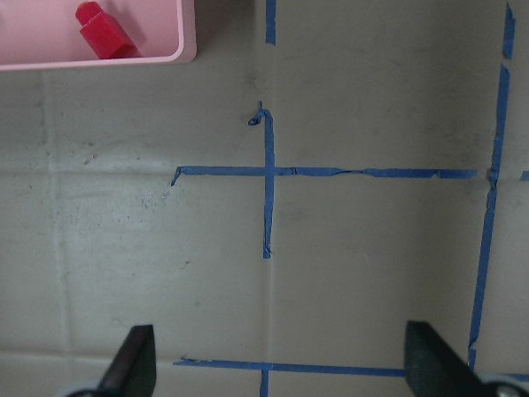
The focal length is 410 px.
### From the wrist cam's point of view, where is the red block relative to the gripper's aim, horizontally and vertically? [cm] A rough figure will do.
left by 16; up by 18

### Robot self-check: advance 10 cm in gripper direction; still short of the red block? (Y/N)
Y.

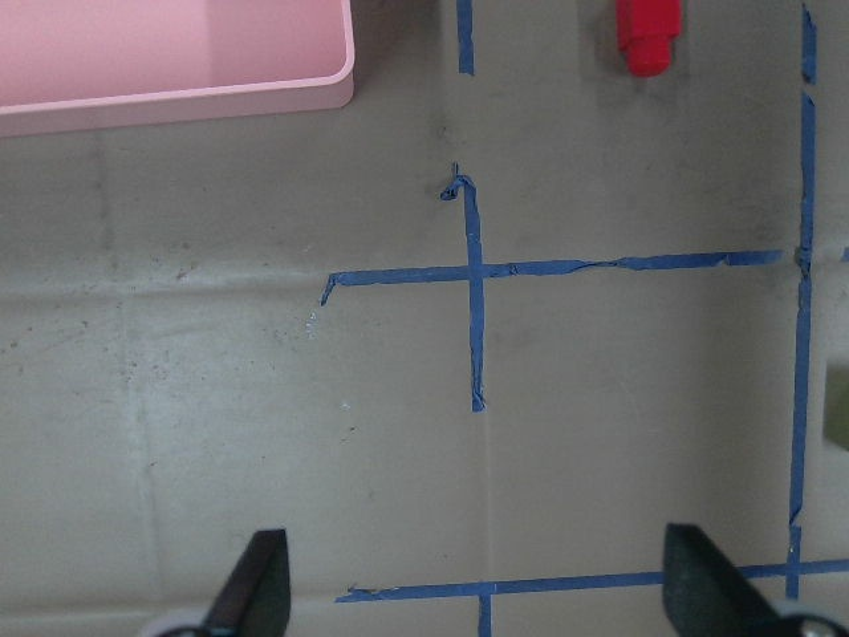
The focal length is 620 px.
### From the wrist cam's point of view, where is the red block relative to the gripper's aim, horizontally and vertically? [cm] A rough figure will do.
right by 13; up by 22

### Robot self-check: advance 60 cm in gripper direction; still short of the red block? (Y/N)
N.

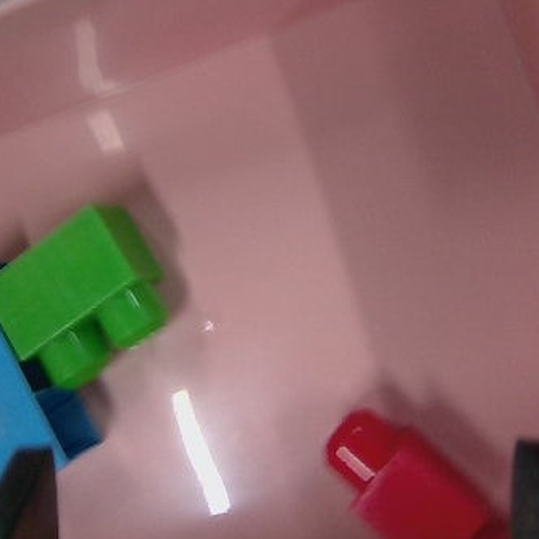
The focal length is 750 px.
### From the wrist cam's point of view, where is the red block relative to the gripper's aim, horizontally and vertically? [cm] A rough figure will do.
right by 6; down by 7

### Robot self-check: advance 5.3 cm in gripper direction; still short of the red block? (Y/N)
Y.

